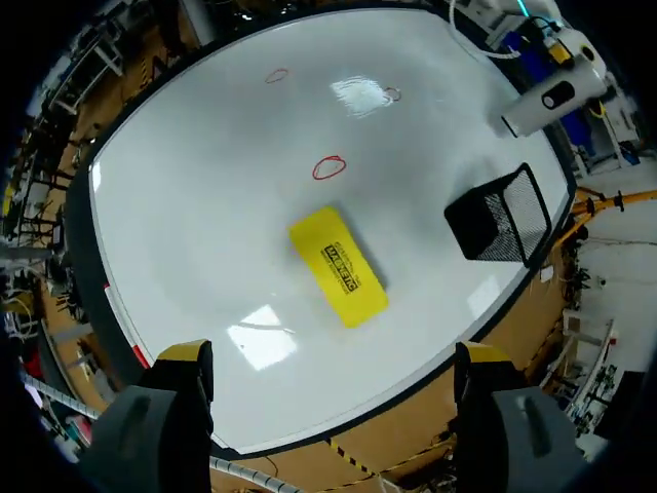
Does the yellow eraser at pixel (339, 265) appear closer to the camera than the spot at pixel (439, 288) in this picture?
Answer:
Yep
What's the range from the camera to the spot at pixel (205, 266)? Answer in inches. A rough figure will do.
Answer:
8
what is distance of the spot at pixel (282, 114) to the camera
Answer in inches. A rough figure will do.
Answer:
8
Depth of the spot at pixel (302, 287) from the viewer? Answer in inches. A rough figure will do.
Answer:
8
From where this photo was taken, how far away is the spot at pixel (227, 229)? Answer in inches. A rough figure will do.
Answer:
8
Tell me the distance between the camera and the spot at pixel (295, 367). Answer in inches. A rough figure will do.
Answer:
8
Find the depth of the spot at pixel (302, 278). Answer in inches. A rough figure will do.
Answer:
8
